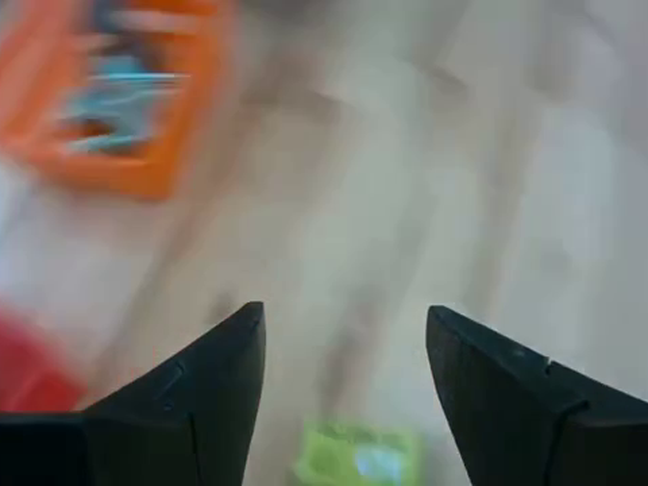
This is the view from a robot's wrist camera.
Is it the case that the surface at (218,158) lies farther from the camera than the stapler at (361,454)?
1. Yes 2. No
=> 1
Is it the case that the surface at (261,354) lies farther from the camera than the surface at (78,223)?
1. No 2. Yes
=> 1
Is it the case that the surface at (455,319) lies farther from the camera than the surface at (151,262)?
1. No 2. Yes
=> 1
